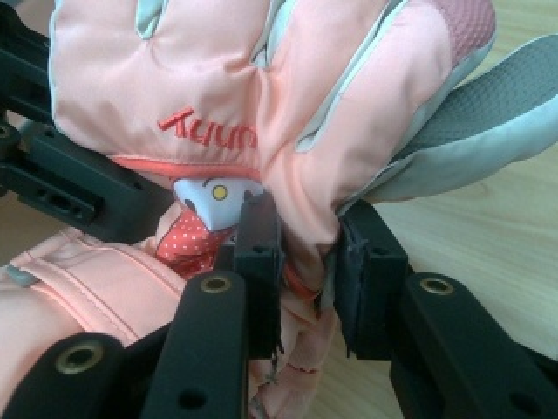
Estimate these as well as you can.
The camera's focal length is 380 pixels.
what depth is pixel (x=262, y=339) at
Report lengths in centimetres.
It's roughly 7.8 cm from the lens.
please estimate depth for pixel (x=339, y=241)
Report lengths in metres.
The camera is 0.095 m from pixel (x=339, y=241).
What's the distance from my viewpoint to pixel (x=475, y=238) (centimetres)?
Estimated at 21.0 cm.
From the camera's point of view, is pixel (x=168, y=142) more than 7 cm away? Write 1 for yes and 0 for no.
1
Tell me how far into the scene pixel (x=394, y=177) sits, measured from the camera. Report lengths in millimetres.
I'd say 95 mm.
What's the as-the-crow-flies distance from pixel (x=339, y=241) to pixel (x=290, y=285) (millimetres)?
The distance is about 19 mm.
